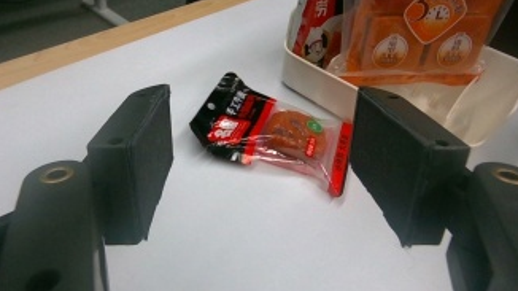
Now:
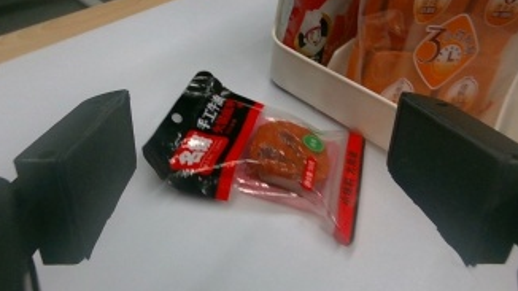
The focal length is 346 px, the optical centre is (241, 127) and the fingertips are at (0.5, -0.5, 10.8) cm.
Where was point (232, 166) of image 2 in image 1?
[254, 139]
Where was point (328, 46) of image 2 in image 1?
[327, 56]
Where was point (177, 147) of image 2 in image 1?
[212, 127]
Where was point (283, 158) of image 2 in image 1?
[292, 135]
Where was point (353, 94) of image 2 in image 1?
[346, 92]
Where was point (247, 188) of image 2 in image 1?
[264, 156]
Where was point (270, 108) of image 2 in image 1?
[282, 102]
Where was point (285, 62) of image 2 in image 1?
[293, 68]
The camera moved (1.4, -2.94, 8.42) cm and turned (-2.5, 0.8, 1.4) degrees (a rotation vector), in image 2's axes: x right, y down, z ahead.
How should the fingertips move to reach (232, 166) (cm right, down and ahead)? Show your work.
Match in image 1: (254, 139)
Lens distortion: small
Without the rotation = (254, 139) rotated by (2.5, -0.8, -1.4) degrees = (249, 124)
Parallax in y = 124 - 166 = -42 px
Pixels from centre = 124 - 127 = -3 px
Depth = (focal length · move down - pixels from centre · move ahead) / parallax = (346 · (-2.94) - (-3) · 8.42) / (-42) = (-1017.24 - (-25.26)) / (-42) = -991.98 / (-42) = 23.6 cm
Right of the camera = (x - centre x) · depth / focal length = (232 - 241) · 23.6 / 346 = -0.6 cm
Down from the camera = (y - centre y) · depth / focal length = (166 - 127) · 23.6 / 346 = 2.7 cm
Offset = (right, down, depth) - fingertips = (-0.6, 2.7, 23.6) - (0.5, -0.5, 10.8) = (-1.1, 3.2, 12.8) cm
If I closed now, would that point be between the fingertips? no
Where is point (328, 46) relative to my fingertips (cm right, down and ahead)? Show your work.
Match in image 1: (327, 56)
Lens distortion: small
Without the rotation = (327, 56) rotated by (2.5, -0.8, -1.4) degrees = (321, 38)
Parallax in y = 38 - 46 = -8 px, too small to triangulate
Depth by eye ≈ 31.4 cm
Right of the camera = (x - centre x) · depth / focal length = (328 - 241) · 31.4 / 346 = 7.9 cm
Down from the camera = (y - centre y) · depth / focal length = (46 - 127) · 31.4 / 346 = -7.4 cm
Offset = (right, down, depth) - fingertips = (7.9, -7.4, 31.4) - (0.5, -0.5, 10.8) = (7.4, -6.9, 20.6) cm
If I closed now, would that point be between the fingertips? no
